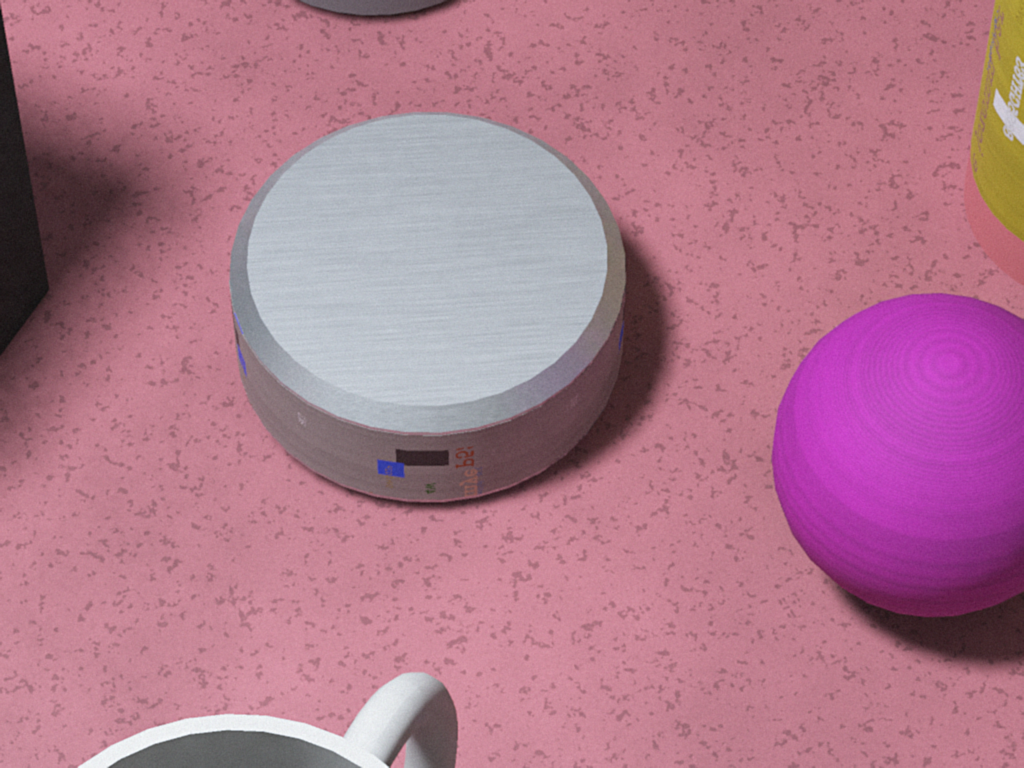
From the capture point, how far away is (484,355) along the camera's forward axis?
0.779 m

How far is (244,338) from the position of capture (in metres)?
0.787

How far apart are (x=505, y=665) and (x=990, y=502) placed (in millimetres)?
110

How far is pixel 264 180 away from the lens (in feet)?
2.784

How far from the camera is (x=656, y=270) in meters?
0.835

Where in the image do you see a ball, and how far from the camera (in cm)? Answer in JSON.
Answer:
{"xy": [910, 454], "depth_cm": 73.5}

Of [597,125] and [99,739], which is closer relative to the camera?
[99,739]

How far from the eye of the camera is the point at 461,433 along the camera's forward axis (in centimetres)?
77.4

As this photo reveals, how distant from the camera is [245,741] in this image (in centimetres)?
64.9

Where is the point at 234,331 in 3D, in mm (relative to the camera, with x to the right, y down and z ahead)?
(-60, -11, 807)

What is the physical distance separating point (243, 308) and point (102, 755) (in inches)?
6.56

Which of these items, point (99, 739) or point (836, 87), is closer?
point (99, 739)

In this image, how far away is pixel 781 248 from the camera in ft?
2.750

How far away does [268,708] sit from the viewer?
30.37 inches

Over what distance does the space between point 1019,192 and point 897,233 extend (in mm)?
39

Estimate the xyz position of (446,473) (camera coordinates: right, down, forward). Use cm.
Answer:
(-1.4, 1.9, 78.6)

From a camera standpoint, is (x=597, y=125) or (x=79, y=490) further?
(x=597, y=125)

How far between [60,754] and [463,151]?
0.158 meters
